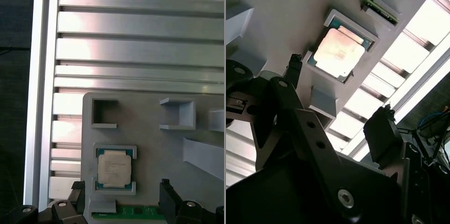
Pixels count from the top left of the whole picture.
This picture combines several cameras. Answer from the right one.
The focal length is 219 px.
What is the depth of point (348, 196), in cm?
6.5
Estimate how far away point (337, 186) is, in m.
0.066
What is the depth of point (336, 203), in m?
0.061
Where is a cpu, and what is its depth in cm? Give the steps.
Pixel: (340, 51)
Edge pixels: (326, 72), (351, 32)
Apparent span = sqrt((351 - 326)**2 + (72 - 32)**2) = 47 px
Physical span ~ 4.9 cm
Depth = focal length * physical span / apparent span = 219 * 4.9 / 47 = 22.8 cm
